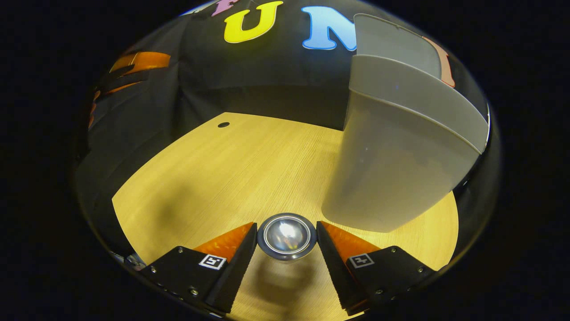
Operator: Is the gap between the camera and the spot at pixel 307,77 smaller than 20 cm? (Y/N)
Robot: N
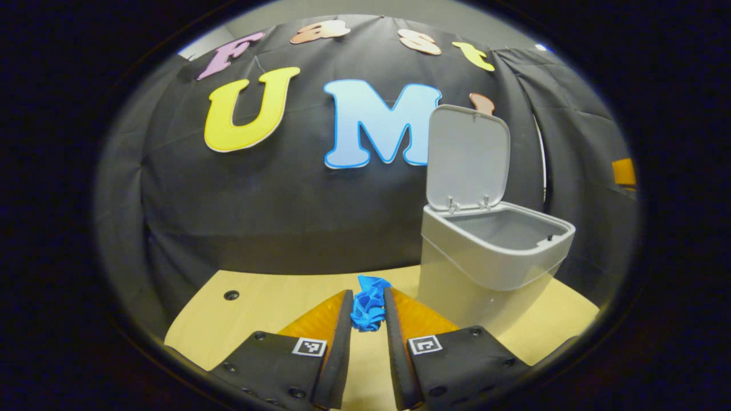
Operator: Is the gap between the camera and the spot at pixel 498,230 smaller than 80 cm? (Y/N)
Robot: Y
